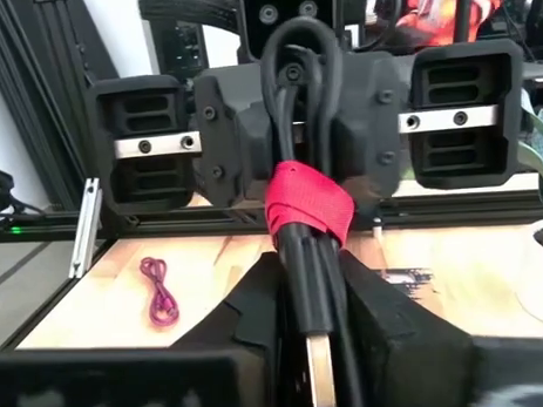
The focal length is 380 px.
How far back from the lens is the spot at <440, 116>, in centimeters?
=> 15.4
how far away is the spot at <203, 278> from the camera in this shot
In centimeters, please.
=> 49.1
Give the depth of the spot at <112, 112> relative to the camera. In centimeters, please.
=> 15.9
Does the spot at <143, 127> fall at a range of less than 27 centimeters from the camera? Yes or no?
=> Yes
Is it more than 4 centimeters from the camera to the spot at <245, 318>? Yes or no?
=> Yes
